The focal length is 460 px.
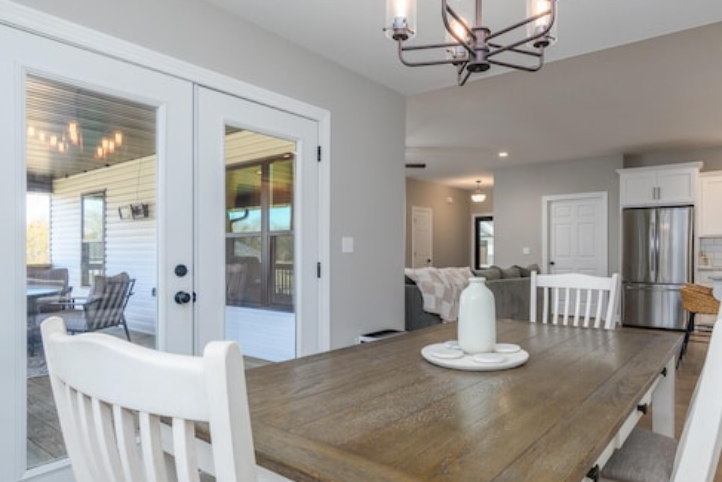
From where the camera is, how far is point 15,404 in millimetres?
1892

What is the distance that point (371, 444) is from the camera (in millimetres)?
886

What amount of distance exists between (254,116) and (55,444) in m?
1.87

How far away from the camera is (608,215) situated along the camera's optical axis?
270 inches

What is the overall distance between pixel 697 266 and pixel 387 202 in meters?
5.03

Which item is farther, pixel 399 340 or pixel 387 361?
pixel 399 340

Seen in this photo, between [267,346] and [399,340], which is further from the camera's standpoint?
[267,346]

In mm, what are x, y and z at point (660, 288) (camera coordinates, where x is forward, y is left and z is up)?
(5944, -4064, -643)

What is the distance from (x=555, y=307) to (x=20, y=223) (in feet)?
8.06

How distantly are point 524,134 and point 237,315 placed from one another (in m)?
4.47

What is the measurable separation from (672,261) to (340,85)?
520 centimetres

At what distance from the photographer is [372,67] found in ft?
10.8

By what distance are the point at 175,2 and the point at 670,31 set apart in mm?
2758

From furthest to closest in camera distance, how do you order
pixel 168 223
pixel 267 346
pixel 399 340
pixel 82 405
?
pixel 267 346
pixel 168 223
pixel 399 340
pixel 82 405

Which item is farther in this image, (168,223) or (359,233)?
(359,233)

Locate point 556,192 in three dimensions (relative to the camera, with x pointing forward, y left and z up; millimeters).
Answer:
(7465, -3294, 821)

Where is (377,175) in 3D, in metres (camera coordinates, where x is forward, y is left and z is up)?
(3.60, -0.14, 0.51)

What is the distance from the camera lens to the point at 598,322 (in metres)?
2.25

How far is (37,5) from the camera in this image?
1944mm

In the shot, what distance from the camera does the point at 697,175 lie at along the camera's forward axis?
590 cm

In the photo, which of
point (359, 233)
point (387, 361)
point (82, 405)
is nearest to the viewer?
point (82, 405)

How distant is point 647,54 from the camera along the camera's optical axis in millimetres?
3285

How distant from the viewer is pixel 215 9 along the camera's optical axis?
2565mm
